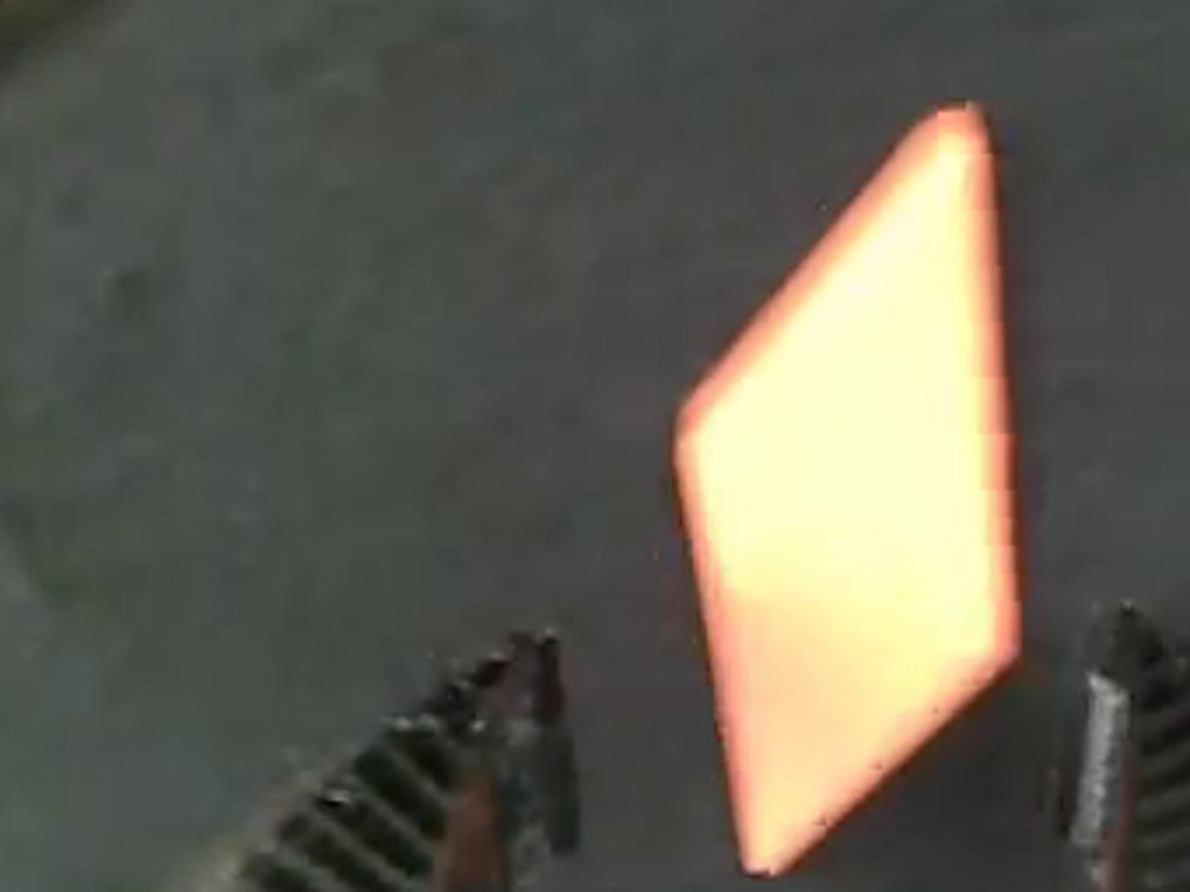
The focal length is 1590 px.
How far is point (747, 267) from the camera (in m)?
0.134
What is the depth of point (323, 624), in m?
0.153
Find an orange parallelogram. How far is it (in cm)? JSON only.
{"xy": [841, 446], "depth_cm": 13.5}
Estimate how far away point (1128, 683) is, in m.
0.118
